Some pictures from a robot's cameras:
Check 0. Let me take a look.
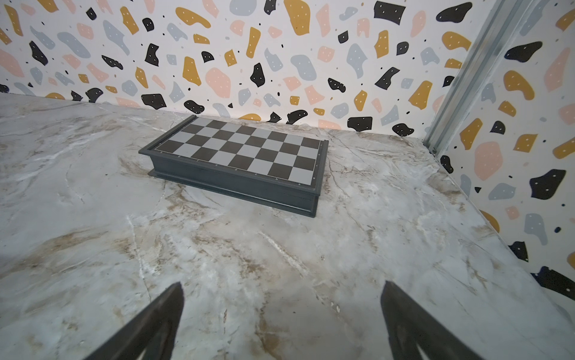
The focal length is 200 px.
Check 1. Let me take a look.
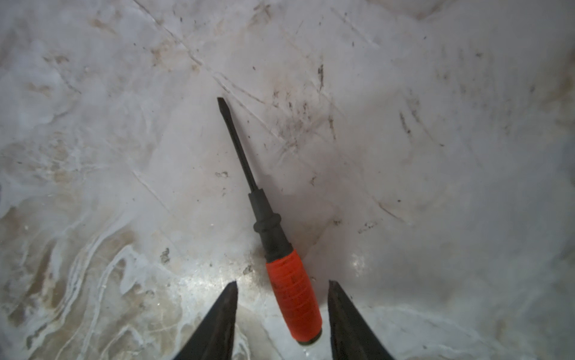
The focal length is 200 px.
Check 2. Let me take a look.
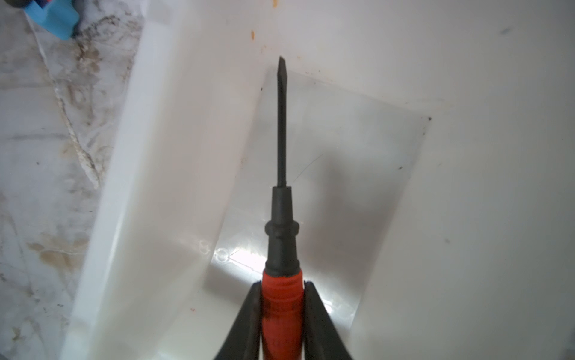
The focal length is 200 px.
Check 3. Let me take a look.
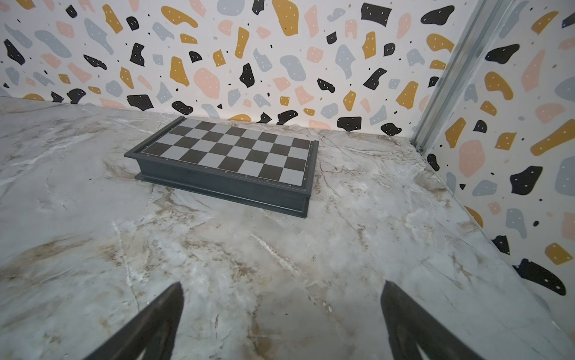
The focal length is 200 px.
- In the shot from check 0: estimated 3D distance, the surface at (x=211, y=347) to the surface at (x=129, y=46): 0.538 m
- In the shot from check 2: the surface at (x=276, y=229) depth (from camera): 0.083 m
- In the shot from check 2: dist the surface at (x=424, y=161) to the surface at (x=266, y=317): 0.113 m
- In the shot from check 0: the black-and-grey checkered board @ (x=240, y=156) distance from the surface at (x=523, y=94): 0.438 m
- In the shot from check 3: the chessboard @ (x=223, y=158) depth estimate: 0.274 m
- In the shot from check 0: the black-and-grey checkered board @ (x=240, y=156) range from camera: 0.280 m
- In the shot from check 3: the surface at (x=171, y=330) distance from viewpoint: 0.084 m
